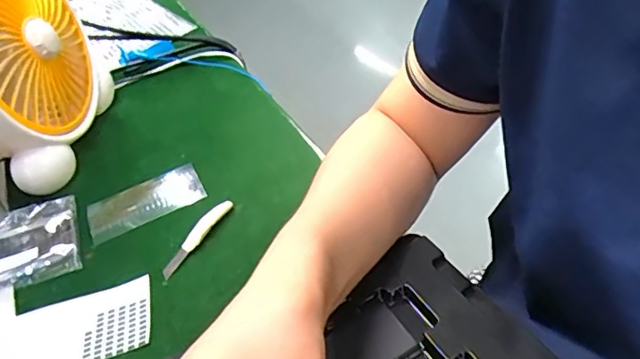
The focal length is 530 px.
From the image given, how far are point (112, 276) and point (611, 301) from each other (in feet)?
1.195

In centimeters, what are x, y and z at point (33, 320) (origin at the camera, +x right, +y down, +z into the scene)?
(-22.7, 11.2, 42.2)

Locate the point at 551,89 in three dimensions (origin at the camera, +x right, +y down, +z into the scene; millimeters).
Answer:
(117, -45, 269)

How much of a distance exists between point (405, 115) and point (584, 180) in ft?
0.541

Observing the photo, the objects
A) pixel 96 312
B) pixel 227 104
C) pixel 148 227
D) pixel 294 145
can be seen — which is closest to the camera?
pixel 96 312

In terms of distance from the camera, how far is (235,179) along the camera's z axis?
52.2 centimetres

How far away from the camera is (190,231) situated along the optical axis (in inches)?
18.05

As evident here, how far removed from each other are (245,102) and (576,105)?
0.431 metres

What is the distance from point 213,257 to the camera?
1.463 ft

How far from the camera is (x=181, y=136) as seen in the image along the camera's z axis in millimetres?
590

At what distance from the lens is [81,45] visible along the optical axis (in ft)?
2.010

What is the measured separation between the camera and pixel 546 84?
0.271 metres

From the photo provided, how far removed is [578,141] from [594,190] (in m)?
0.025

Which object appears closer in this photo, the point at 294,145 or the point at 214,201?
the point at 214,201

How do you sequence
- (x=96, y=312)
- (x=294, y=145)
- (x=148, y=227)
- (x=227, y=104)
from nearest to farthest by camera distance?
(x=96, y=312) → (x=148, y=227) → (x=294, y=145) → (x=227, y=104)

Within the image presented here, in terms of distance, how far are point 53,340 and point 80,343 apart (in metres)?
0.023

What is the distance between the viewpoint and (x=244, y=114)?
0.609m

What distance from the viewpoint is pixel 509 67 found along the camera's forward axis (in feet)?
0.957

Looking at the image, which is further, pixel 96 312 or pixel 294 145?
pixel 294 145

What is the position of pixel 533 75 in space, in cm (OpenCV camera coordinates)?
(11.1, -5.4, 27.8)

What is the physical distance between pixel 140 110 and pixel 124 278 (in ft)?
0.853

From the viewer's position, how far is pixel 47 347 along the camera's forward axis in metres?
0.399

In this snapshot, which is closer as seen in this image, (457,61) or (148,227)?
(457,61)
